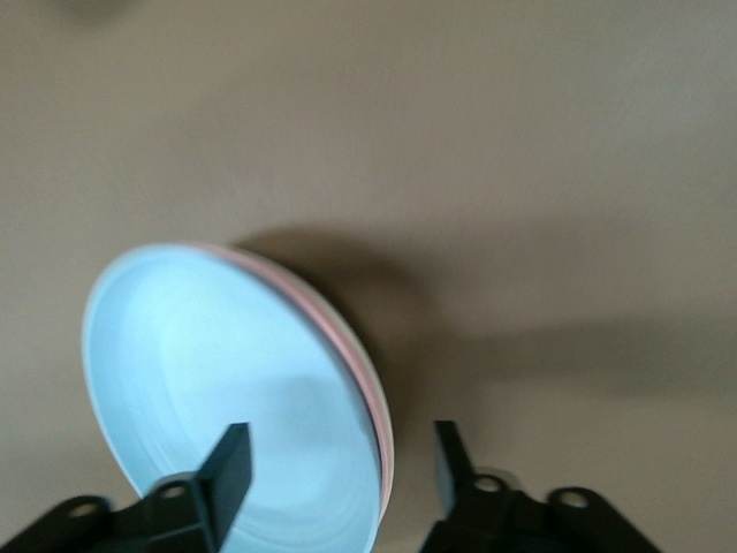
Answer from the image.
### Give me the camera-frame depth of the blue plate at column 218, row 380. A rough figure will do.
24 cm

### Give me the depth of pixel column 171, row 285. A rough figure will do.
22 cm

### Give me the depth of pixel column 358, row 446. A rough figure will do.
21 cm

